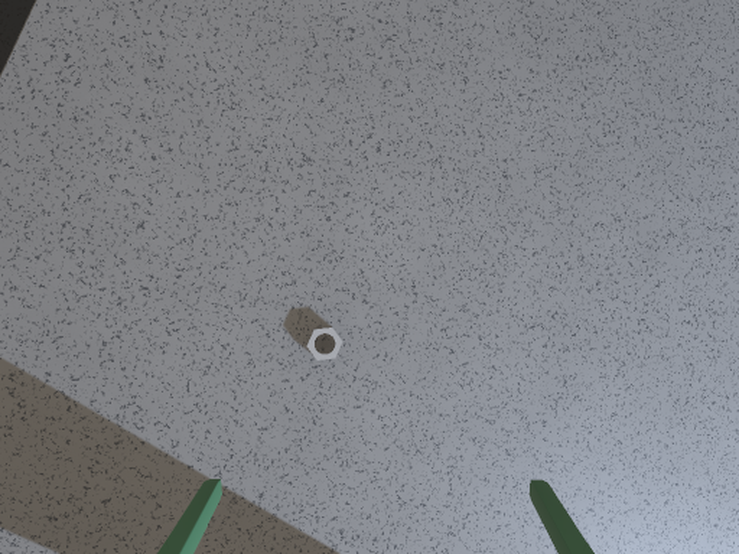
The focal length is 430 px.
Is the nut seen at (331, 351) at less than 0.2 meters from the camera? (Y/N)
N.
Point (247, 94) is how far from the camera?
0.265 meters.
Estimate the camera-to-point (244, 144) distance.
0.265 meters.
